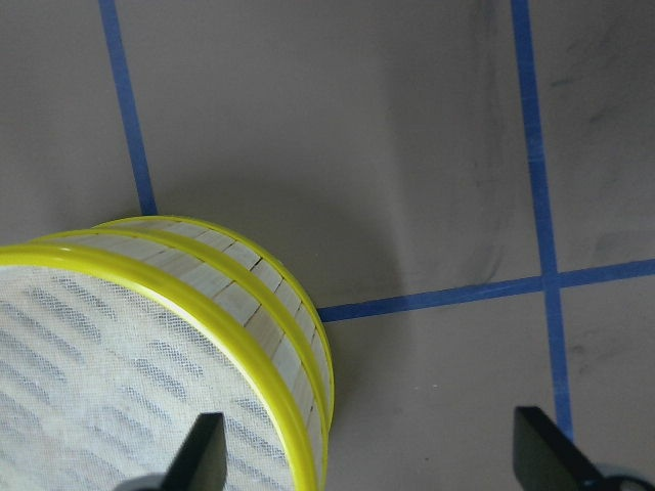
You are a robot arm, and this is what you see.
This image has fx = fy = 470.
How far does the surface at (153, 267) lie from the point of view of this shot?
0.187 m
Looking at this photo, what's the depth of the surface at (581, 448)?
0.307 m
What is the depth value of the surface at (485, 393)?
0.305 m
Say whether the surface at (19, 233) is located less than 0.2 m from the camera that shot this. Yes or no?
no
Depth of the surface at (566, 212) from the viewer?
0.286 m
